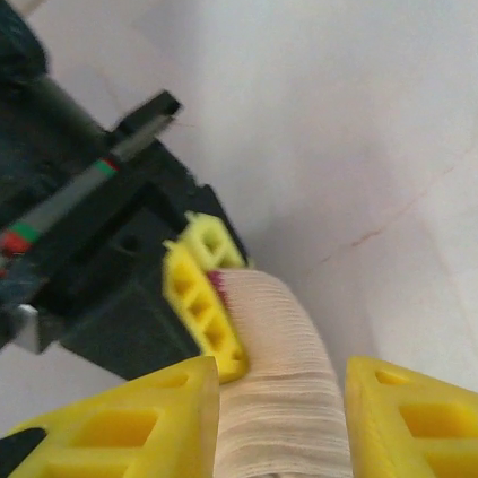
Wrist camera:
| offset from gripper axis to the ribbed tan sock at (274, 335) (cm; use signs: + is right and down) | [-0.2, 3.6] |
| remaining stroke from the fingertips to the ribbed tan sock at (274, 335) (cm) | 5.6 |
